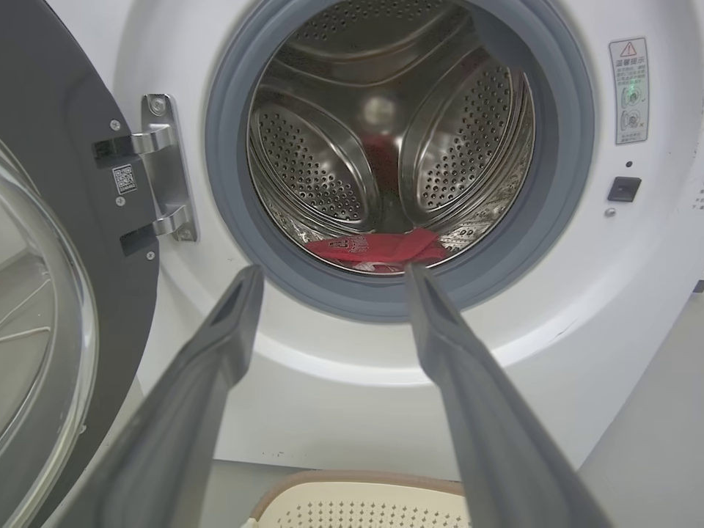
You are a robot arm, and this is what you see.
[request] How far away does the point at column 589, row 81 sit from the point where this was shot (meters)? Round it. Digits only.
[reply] 0.28
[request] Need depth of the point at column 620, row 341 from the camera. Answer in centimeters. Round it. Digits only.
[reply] 39
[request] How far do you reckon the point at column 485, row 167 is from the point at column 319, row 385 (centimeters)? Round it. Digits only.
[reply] 52
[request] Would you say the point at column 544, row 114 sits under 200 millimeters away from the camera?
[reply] No.
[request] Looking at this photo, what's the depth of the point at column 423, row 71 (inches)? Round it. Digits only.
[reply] 24
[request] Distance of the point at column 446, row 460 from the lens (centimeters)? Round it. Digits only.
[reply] 52
